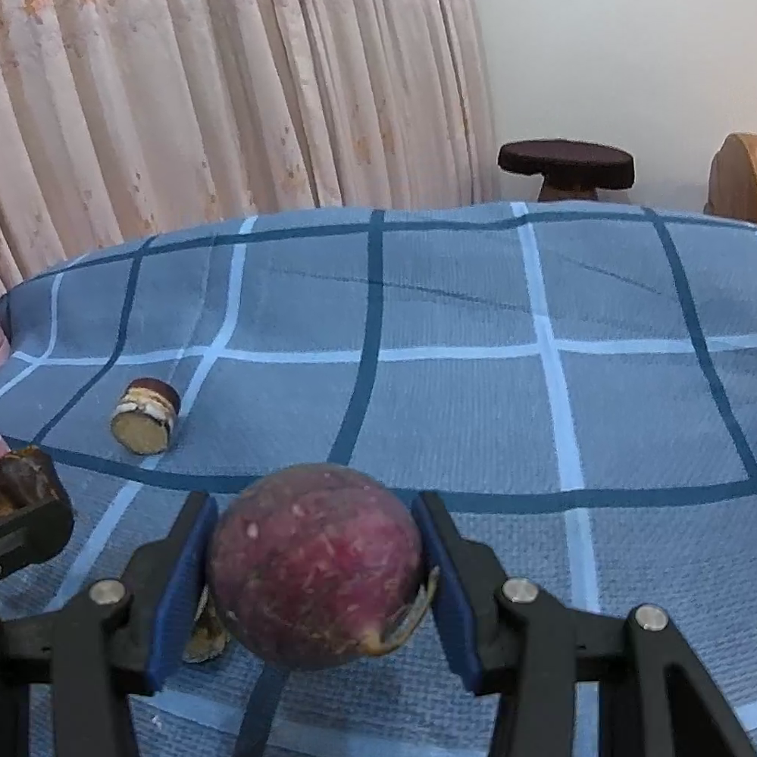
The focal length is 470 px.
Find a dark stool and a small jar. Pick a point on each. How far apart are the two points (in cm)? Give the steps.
Dark stool: pixel (574, 169), depth: about 146.6 cm
Small jar: pixel (145, 415), depth: about 23.1 cm
Offset in the image plane: about 142.3 cm
Depth offset = 146.6 - 23.1 = 123.5 cm
Distance = sqrt(offset in the image plane^2 + depth offset^2) = sqrt(142.3^2 + 123.5^2) = 188.4 cm
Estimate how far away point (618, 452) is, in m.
0.17
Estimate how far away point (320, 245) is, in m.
0.32
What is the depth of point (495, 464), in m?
0.19
